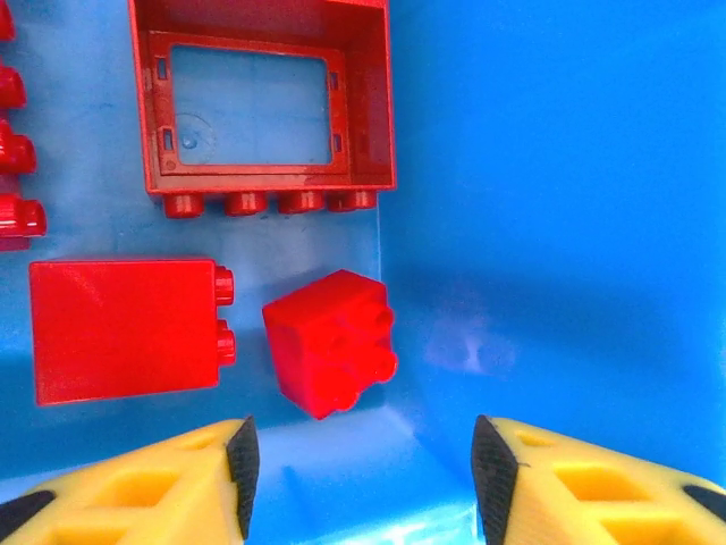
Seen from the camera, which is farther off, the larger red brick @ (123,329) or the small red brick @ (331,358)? the small red brick
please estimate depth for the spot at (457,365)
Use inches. about 5.0 in
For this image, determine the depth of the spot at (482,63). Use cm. about 11.1 cm
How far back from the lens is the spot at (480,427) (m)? about 0.088 m
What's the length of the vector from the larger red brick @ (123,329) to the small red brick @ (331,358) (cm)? about 5.5 cm
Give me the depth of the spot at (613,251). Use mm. about 84 mm
